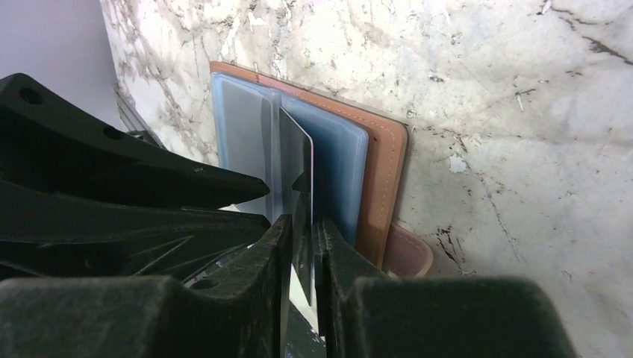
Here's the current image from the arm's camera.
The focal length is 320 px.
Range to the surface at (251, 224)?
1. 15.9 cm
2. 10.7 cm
1. 15.9 cm
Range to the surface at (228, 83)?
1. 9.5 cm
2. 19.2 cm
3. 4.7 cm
2. 19.2 cm
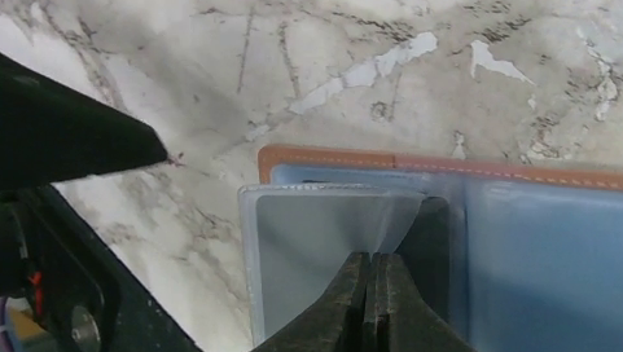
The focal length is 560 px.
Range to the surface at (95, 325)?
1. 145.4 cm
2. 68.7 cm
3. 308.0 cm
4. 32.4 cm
4. 32.4 cm
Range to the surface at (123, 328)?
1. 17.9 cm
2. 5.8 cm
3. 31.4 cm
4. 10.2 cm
3. 31.4 cm
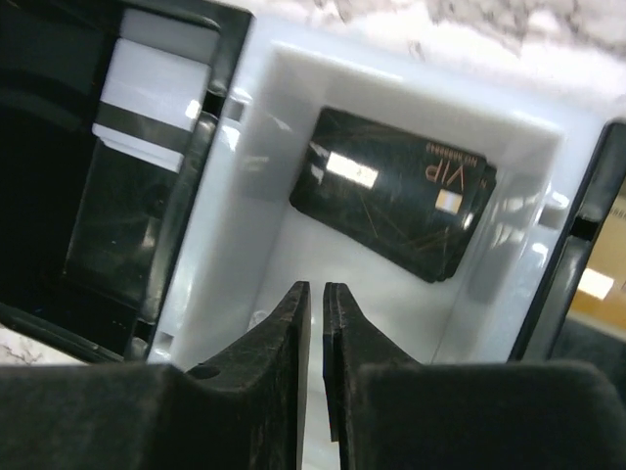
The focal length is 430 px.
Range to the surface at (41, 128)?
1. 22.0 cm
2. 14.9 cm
1. 22.0 cm
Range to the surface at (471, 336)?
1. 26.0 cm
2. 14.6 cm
2. 14.6 cm
